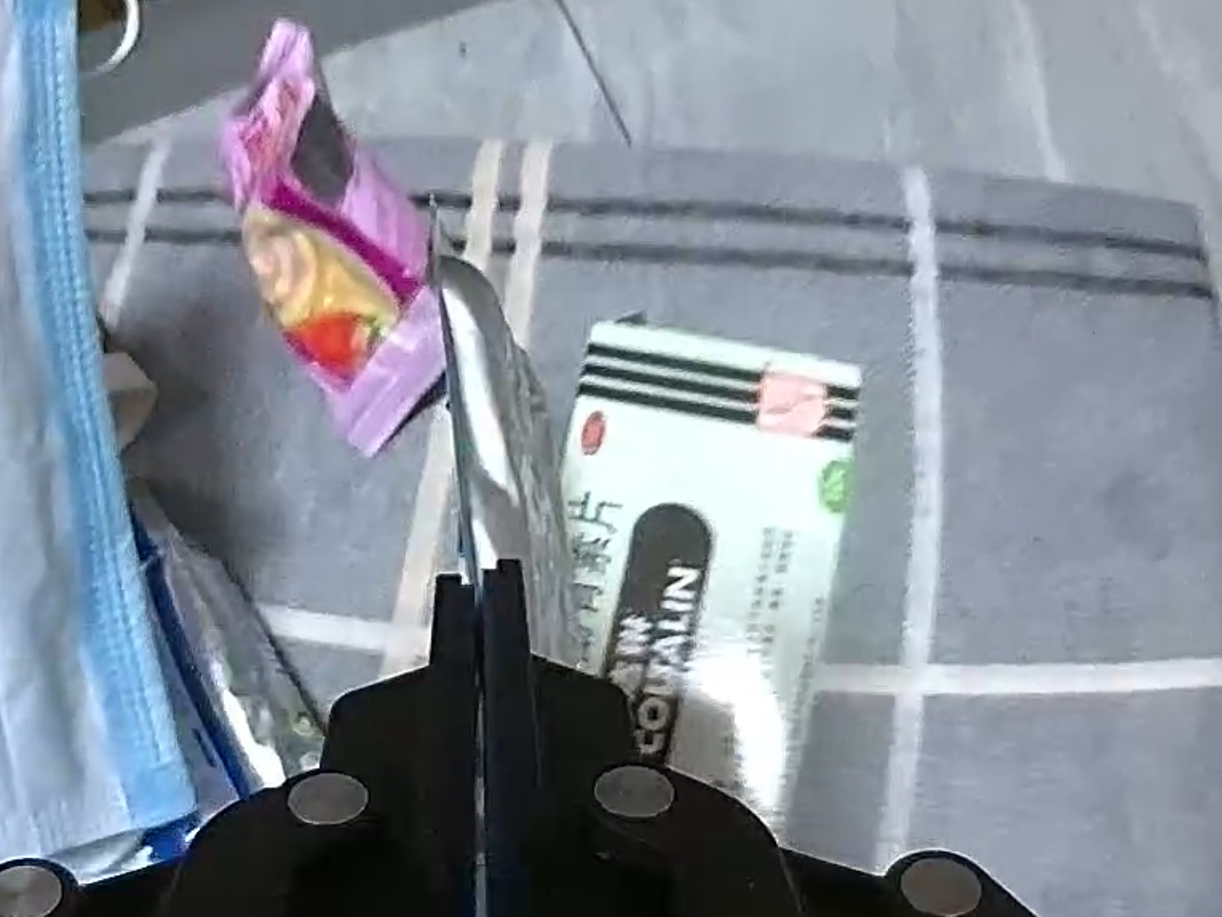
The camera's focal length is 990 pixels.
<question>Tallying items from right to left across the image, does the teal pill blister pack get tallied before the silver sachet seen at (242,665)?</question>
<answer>Yes.</answer>
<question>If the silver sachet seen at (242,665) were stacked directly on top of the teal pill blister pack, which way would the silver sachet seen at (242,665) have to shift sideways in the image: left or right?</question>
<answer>Right.</answer>
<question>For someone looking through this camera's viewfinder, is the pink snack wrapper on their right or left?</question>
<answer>Left.</answer>
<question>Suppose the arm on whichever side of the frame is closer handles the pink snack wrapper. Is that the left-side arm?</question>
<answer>Yes.</answer>
